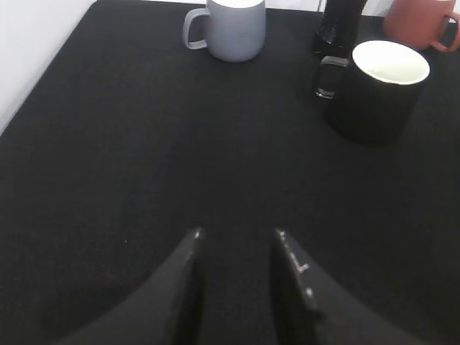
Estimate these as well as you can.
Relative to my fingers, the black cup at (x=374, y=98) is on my right.
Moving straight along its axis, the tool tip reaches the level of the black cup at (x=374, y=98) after 11 inches.
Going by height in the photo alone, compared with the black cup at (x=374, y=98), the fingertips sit lower.
